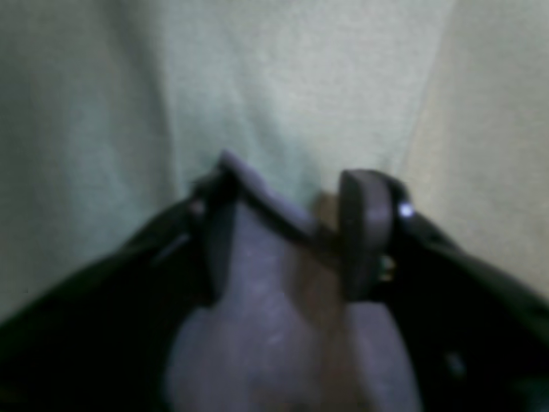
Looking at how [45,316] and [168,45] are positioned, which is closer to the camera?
[45,316]

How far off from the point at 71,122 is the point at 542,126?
0.641ft

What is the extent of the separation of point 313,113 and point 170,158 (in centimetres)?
5.8

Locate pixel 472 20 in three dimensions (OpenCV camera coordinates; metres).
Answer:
(0.086, -0.081, 0.130)

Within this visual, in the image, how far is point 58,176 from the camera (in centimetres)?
11.3

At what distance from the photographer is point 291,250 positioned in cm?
11.3

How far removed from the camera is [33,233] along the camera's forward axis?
0.112m

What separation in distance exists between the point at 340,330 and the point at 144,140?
0.100m

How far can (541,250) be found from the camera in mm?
135

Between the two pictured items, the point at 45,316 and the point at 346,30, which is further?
the point at 346,30

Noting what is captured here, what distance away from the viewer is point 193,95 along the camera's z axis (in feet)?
0.388

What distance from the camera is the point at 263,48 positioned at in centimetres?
12.1

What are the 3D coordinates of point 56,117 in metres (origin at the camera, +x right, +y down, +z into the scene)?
(-0.077, -0.031, 0.113)

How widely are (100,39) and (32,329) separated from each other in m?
0.103

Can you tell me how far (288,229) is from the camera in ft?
0.371

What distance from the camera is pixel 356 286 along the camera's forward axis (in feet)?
0.313

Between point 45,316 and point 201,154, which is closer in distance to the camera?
point 45,316

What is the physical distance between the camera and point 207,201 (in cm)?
8.9

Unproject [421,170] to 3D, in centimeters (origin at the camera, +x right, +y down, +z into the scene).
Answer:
(6.3, -1.5, 12.9)

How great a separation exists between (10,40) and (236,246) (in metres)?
0.106

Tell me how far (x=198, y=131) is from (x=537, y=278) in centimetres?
16.2
